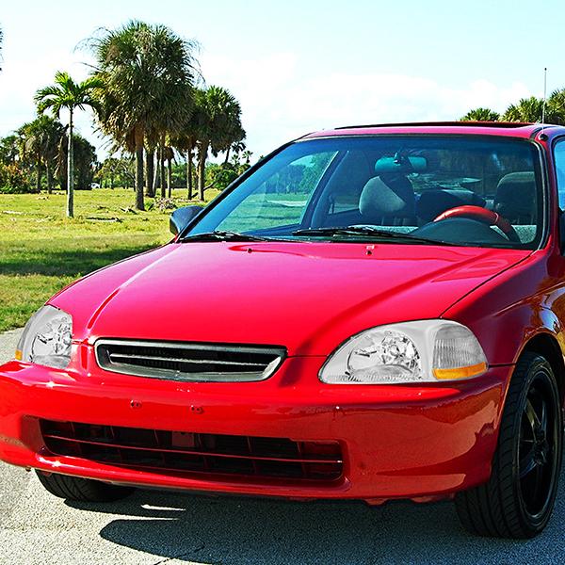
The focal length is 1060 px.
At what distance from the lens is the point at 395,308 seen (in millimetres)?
3412

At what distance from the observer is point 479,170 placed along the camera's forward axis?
4602mm

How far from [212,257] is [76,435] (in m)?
0.92

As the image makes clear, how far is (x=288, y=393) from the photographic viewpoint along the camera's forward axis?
127 inches

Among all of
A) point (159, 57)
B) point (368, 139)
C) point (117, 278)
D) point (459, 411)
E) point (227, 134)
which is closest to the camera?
point (459, 411)

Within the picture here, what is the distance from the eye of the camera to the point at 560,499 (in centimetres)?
414

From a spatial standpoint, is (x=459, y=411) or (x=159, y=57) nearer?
(x=459, y=411)

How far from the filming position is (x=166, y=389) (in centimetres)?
330

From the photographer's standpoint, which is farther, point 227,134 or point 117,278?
point 227,134

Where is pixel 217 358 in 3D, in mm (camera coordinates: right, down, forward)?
(-204, 240, 3342)

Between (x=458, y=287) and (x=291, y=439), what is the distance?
2.58ft

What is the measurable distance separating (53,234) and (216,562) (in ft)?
80.9

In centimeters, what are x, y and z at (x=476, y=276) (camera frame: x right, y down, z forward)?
(67, -2, 364)

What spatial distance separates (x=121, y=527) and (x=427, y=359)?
1.33 meters

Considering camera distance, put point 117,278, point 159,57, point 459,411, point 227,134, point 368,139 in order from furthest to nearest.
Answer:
point 227,134 > point 159,57 > point 368,139 > point 117,278 > point 459,411

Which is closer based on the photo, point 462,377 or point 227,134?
point 462,377

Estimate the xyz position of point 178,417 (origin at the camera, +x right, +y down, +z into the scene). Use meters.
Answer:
(-0.32, 0.42, 3.28)

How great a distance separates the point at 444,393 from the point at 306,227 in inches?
63.7

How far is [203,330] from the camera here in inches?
133

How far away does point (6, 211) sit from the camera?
42.9m

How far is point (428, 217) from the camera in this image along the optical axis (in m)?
4.49

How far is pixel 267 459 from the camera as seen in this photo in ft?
10.8

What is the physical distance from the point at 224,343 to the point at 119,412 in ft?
1.32
